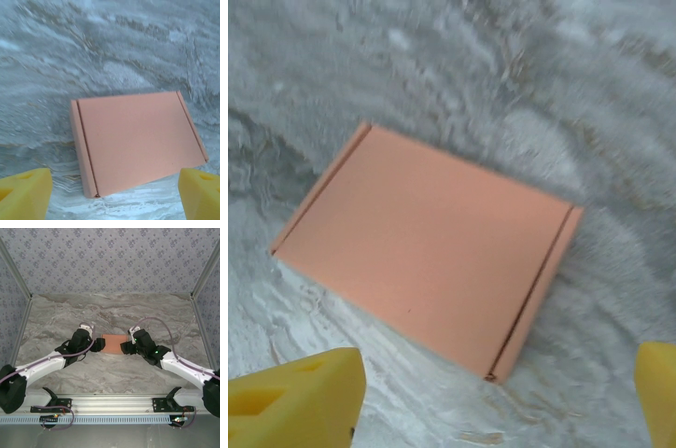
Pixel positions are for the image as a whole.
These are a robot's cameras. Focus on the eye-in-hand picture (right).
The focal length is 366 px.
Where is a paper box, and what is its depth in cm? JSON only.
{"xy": [430, 242], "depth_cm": 20.0}
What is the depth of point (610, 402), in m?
0.20
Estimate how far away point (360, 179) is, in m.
0.22
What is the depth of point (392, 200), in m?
0.21
